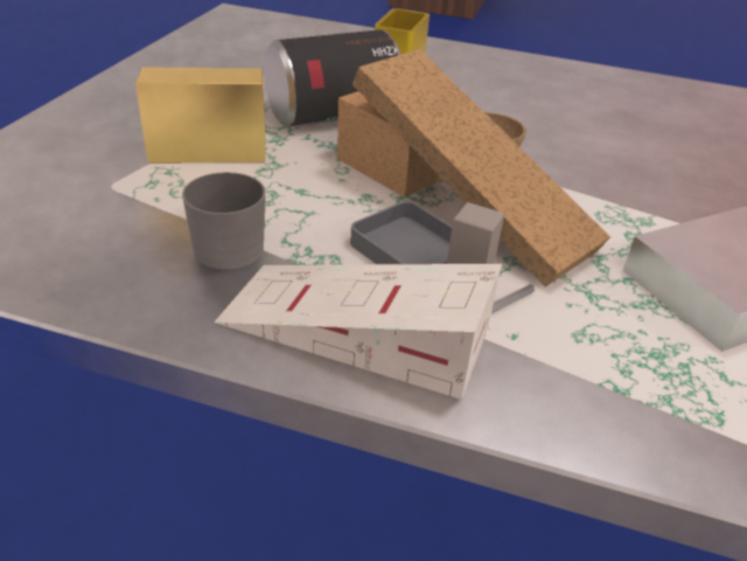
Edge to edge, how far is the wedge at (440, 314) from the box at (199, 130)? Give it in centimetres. 14.2 cm
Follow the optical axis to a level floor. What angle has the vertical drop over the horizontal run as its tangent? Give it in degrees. 38°
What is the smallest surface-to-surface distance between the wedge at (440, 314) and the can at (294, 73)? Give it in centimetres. 18.9 cm
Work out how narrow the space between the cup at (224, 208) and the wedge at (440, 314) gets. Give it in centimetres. 0.7 cm
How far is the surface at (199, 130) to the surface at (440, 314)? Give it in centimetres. 28.7 cm
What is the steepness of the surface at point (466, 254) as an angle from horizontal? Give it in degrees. 90°
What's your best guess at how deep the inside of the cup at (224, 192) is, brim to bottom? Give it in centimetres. 4.1 cm
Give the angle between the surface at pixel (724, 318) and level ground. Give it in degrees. 90°
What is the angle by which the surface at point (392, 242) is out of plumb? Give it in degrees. 90°
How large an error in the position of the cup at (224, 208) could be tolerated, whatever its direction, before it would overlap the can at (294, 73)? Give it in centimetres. 14.5 cm
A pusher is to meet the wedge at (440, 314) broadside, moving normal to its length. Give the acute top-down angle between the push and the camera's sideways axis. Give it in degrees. 72°
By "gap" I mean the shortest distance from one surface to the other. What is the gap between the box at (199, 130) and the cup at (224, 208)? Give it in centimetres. 9.5 cm
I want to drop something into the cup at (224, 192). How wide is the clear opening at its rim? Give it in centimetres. 5.0 cm
